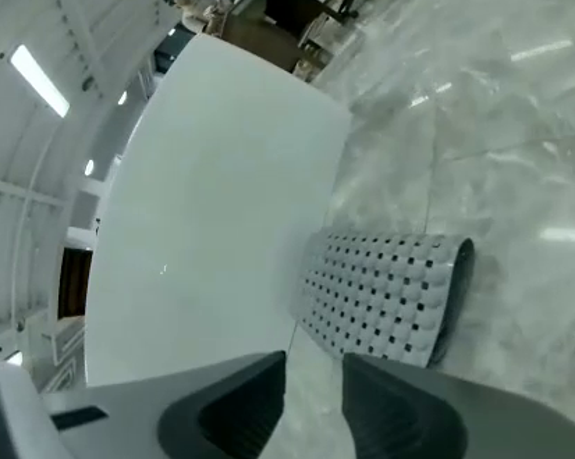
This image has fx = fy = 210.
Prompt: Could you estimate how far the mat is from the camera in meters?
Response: The distance between the lens and the mat is 0.257 meters.

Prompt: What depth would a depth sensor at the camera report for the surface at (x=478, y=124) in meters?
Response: The distance from the camera to the surface at (x=478, y=124) is 0.259 meters.

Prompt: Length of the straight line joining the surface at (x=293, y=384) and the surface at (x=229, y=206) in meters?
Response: Straight-line distance, the surface at (x=293, y=384) to the surface at (x=229, y=206): 0.540 meters.

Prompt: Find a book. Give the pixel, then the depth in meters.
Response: I don't see a book.

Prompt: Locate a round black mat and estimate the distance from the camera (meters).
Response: I can't see the round black mat here.

